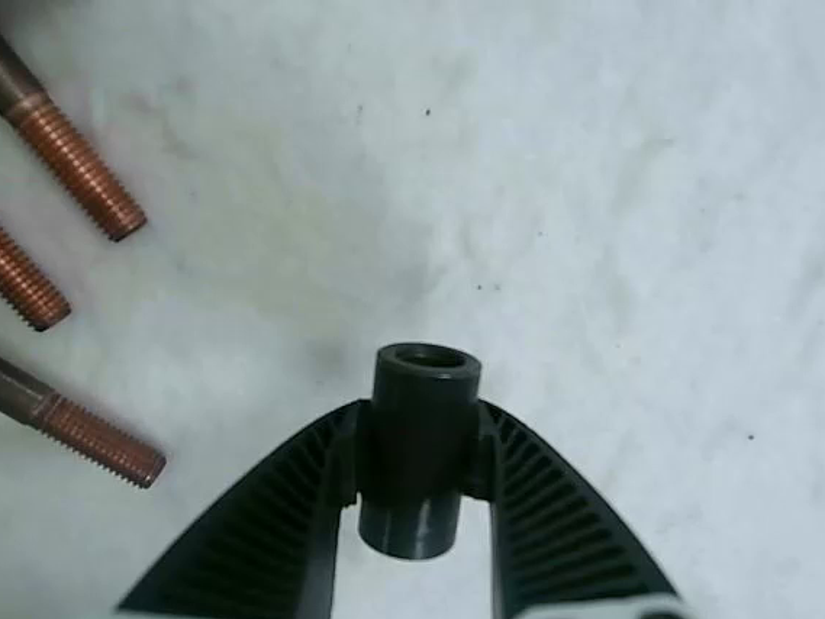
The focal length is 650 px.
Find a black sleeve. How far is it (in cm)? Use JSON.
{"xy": [421, 442], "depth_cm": 12.0}
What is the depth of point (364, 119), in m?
0.138
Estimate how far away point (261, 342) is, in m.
0.150
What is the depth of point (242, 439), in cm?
15.7
